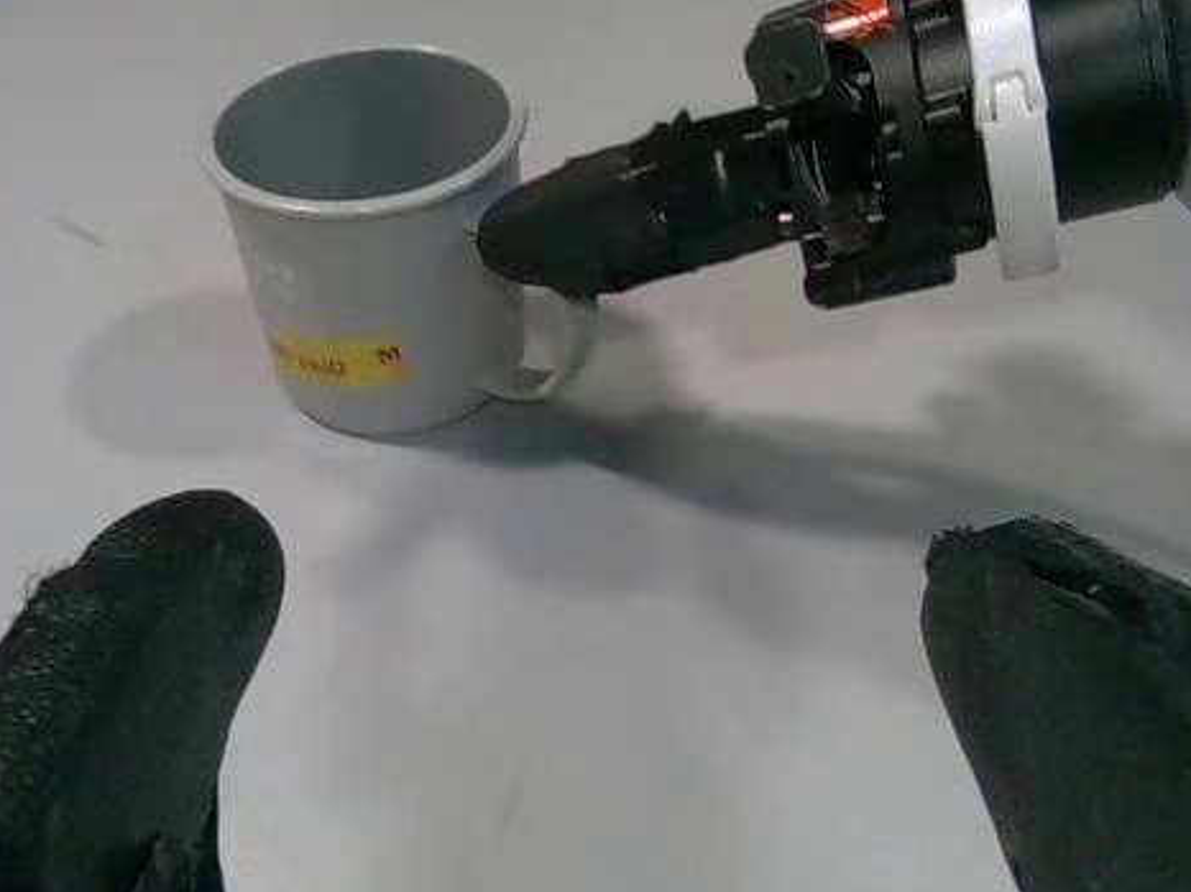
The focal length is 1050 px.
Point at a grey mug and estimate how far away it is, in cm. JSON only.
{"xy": [364, 238], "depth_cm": 25.6}
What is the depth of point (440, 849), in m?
0.23
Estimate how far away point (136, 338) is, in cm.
34.8
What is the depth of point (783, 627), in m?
0.26
